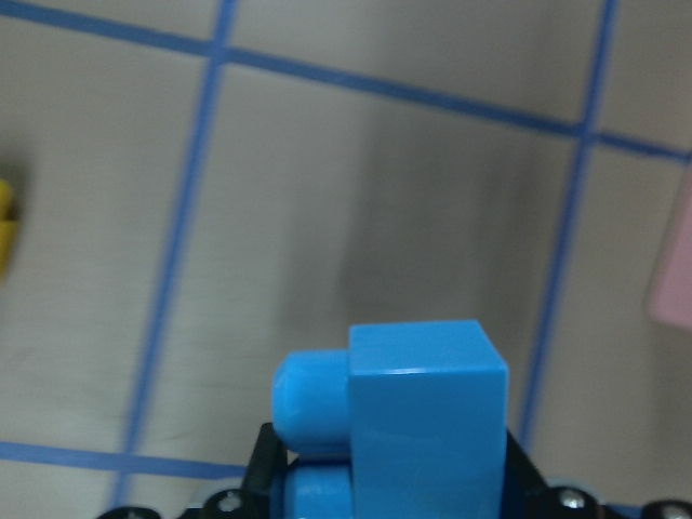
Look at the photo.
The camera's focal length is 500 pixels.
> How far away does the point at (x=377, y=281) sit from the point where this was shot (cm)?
31.8
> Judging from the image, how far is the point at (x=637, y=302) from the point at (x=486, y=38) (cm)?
20.9
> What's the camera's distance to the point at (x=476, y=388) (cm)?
12.8
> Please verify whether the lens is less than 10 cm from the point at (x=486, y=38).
no
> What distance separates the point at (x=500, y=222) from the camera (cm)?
33.2
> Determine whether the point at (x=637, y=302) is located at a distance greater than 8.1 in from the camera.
yes
